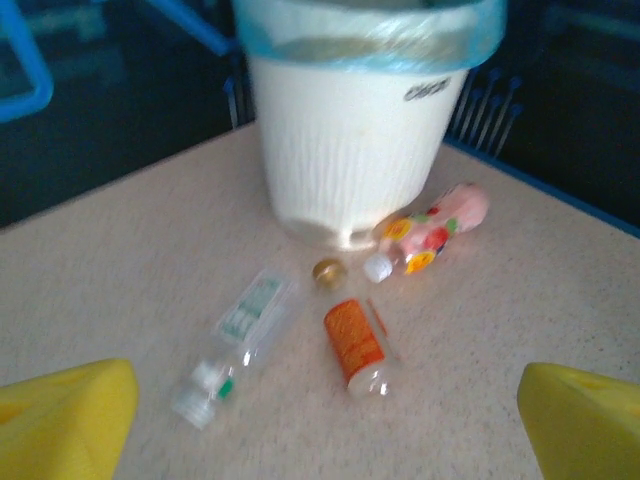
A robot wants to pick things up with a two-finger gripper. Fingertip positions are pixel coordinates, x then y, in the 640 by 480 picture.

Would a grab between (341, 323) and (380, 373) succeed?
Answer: No

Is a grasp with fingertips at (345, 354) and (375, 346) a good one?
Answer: No

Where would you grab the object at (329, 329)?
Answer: [[325, 357], [392, 339]]

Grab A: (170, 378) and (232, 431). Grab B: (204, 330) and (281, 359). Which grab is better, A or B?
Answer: B

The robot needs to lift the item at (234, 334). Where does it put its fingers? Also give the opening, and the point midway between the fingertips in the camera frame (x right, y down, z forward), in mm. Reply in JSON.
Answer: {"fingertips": [[216, 316], [279, 360]], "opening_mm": 86, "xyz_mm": [-74, 100, 396]}

